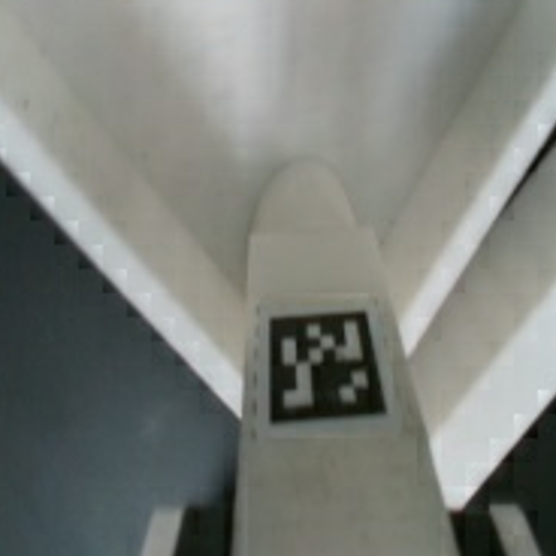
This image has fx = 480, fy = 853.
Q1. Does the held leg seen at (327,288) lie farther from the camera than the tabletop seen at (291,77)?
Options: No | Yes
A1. No

